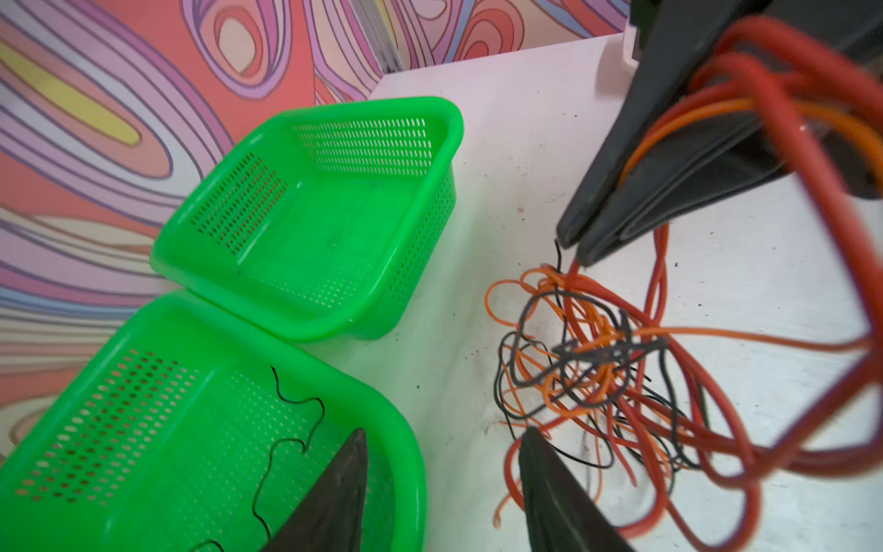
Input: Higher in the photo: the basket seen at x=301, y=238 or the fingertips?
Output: The basket seen at x=301, y=238
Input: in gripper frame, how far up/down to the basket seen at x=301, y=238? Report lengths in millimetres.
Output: Down: 73 mm
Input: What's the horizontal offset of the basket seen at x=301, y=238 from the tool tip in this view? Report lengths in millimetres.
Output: Left: 200 mm
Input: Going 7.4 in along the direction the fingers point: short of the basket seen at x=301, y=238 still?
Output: Yes
